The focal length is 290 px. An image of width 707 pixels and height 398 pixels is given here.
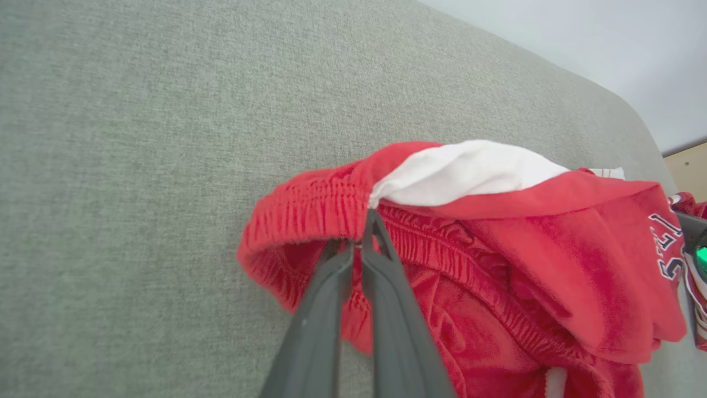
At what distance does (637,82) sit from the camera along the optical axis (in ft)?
1.883

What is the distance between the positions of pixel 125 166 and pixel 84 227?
0.024 meters

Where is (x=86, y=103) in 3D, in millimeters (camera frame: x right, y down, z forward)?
(-101, -36, 101)

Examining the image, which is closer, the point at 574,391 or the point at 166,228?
the point at 166,228

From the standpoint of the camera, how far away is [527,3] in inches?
15.67

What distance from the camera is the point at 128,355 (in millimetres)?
86

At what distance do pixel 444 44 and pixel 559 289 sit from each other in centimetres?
18.9

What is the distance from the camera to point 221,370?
0.095 meters

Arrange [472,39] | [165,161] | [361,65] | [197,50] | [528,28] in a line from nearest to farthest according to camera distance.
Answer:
[165,161] < [197,50] < [361,65] < [472,39] < [528,28]

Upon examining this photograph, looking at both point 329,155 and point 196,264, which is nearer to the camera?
point 196,264

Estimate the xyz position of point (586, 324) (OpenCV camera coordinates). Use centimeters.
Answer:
(10.3, 5.6, 12.2)

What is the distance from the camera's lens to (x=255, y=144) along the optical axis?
0.122 m

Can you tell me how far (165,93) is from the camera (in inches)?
4.49

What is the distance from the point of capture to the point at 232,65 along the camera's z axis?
0.130 m

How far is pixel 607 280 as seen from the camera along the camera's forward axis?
0.415ft

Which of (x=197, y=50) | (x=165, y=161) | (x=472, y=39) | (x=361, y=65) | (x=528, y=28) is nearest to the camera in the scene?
(x=165, y=161)

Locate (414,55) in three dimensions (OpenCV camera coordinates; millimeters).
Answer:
(43, -101, 194)

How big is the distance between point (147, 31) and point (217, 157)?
6.9 centimetres

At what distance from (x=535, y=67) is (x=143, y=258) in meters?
0.359

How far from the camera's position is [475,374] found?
0.414ft

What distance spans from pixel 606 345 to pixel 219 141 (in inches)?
7.72

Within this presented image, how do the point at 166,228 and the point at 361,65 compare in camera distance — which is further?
the point at 361,65

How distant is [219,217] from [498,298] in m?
0.129
